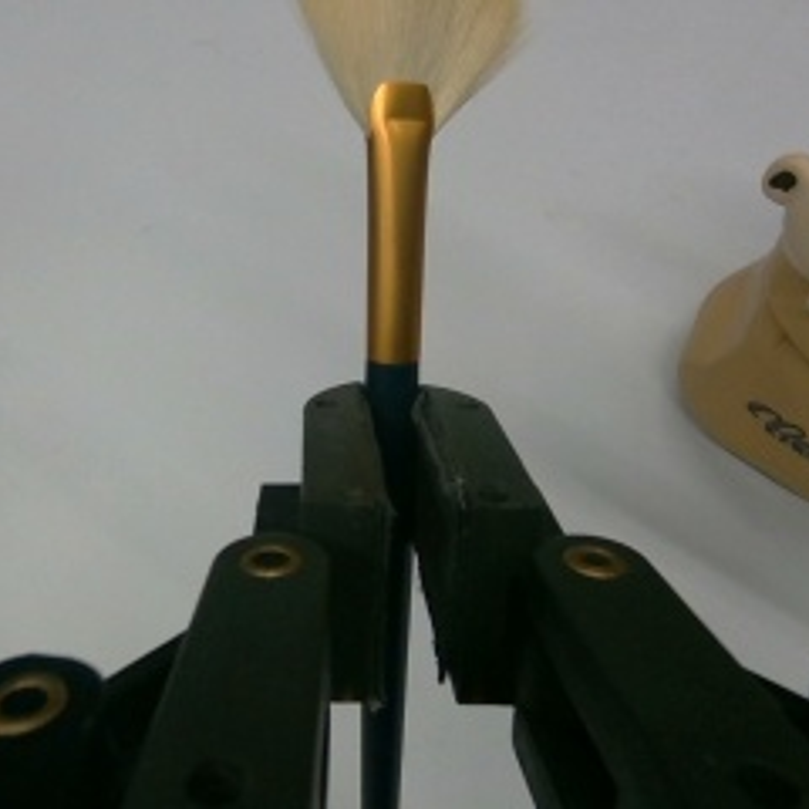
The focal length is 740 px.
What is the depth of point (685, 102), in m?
0.27
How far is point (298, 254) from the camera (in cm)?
26.6
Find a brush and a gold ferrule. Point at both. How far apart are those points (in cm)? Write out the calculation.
Brush: at (412, 52), depth ≈ 8.0 cm
Gold ferrule: at (402, 109), depth ≈ 8.0 cm
Offset in the image plane ≈ 0.6 cm
Depth offset = 8.0 - 8.0 = 0.0 cm
Straight-line distance = √(offset in the image plane² + depth offset²) = √(0.6² + 0.0²) = 0.6 cm
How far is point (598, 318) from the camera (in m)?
0.24
